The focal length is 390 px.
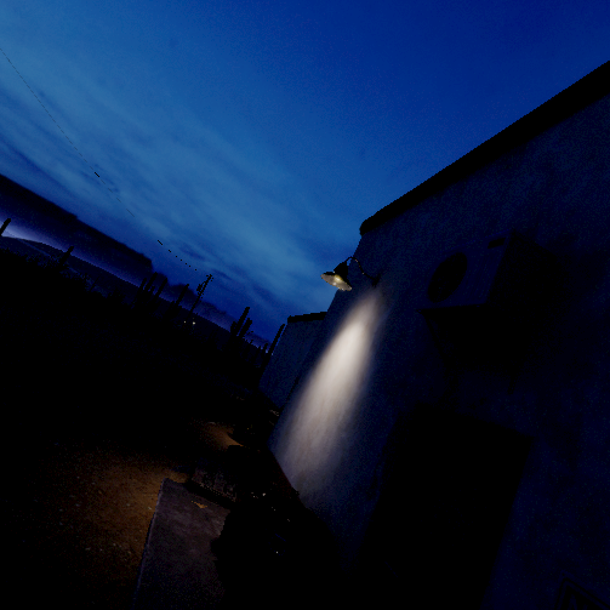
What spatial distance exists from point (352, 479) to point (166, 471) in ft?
10.5

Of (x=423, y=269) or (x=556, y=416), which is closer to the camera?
(x=556, y=416)

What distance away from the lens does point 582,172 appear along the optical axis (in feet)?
8.86

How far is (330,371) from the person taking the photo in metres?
5.35

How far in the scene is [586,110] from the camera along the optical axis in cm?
297

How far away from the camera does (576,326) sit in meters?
2.20

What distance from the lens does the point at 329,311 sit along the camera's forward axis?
679 centimetres

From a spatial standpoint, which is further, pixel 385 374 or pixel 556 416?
pixel 385 374

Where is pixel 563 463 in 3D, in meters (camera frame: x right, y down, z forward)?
(1.25, 0.76, 1.93)

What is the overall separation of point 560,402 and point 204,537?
3849 mm

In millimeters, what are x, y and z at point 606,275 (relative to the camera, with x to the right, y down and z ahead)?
(1680, -165, 2164)

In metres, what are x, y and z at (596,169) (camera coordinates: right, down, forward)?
(1.98, -0.92, 2.60)

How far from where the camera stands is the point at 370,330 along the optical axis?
4.77m

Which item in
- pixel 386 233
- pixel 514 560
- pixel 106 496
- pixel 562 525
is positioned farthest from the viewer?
pixel 386 233

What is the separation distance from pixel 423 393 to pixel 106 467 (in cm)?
397

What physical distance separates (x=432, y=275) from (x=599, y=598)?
203 cm

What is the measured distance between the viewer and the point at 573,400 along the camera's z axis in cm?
202

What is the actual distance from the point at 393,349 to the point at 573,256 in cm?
191

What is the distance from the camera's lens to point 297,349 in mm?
14047

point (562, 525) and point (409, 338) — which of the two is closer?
point (562, 525)

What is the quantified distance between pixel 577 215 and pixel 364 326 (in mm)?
2795

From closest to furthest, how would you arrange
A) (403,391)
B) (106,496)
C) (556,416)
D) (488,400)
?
(556,416), (488,400), (403,391), (106,496)

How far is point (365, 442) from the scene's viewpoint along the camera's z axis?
3671mm
